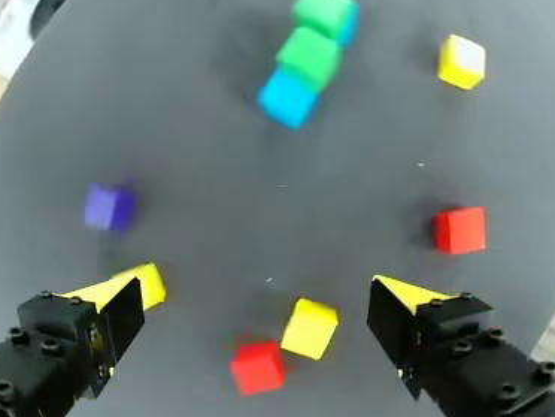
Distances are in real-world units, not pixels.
Operator: How far would I have to move to get from the spot at (3, 199) to the spot at (408, 135) in a straight line?
Robot: About 447 millimeters.
Operator: What distance is the spot at (87, 236) from the camera at?
Robot: About 262 millimeters.
Operator: Is it the spot at (46, 323) or the spot at (366, 84) that's closer to the camera?
Robot: The spot at (46, 323).
Operator: Let me know the depth of the spot at (3, 199).
Robot: About 279 millimeters.
Operator: How far off is the spot at (87, 236) from the spot at (366, 84)?
Robot: About 289 millimeters.
Operator: Given 100 millimeters, is the spot at (408, 135) nearer the camera than that? (yes/no)
Robot: No.
